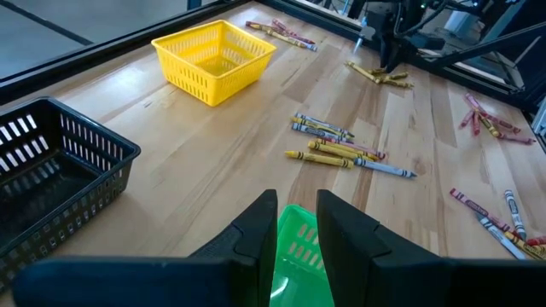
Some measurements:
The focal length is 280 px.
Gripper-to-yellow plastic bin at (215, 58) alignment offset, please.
11.2 cm left, 5.1 cm up

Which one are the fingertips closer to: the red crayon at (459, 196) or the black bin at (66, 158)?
the black bin

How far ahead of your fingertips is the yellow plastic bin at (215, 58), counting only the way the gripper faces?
39.9 cm

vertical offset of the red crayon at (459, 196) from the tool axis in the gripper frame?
12.3 cm down

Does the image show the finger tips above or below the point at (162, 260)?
above

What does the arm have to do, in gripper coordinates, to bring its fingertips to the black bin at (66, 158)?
21.4 cm left, 3.8 cm down, 15.4 cm forward

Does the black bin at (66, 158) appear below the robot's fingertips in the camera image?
no

